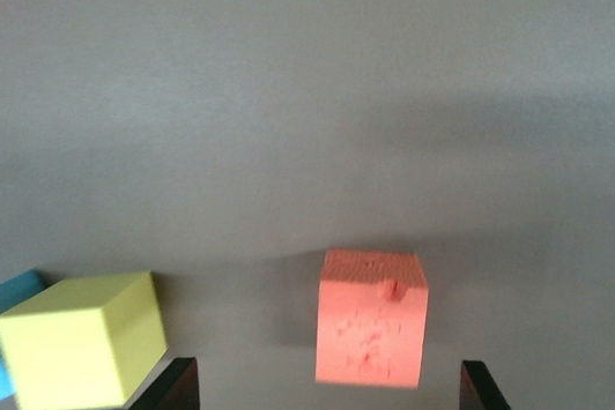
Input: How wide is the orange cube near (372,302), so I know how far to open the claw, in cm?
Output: around 6.0 centimetres
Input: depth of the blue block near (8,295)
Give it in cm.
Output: around 27.7 centimetres
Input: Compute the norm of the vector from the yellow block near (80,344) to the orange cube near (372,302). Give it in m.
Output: around 0.165 metres
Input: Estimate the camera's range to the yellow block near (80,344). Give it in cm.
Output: around 24.9 centimetres
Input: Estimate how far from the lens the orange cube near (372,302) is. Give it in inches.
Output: around 9.8 inches
